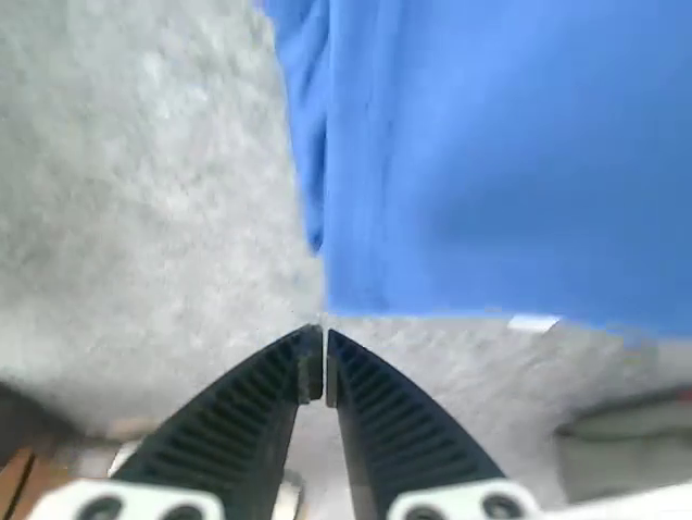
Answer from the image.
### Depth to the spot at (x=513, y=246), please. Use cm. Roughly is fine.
Its depth is about 18 cm.

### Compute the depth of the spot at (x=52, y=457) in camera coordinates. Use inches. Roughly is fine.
11 in, roughly.

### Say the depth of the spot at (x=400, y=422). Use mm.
I'd say 96 mm.

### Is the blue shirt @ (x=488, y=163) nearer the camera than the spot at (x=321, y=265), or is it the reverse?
Closer: the blue shirt @ (x=488, y=163)

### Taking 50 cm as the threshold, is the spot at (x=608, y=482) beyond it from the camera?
no

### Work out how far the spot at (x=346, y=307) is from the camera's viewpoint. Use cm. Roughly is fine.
The spot at (x=346, y=307) sits about 20 cm away.

